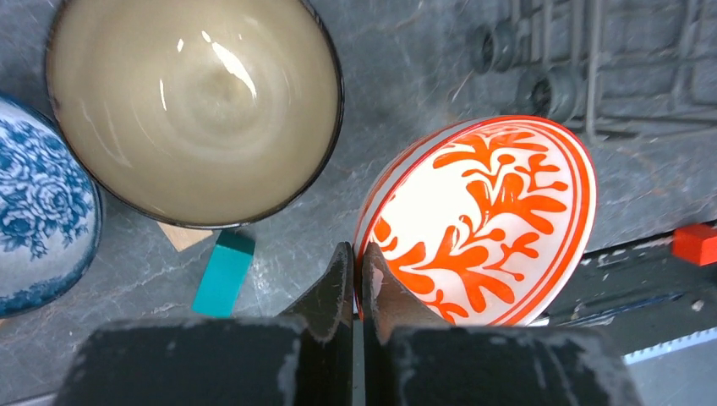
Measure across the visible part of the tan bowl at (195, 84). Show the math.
Physical size ≈ 12.7 cm
Opposite edges: (55, 113), (342, 113)
Apparent size = 342 − 55 = 287 px
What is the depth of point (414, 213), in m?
0.181
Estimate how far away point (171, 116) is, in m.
0.208
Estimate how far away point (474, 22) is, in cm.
24.6
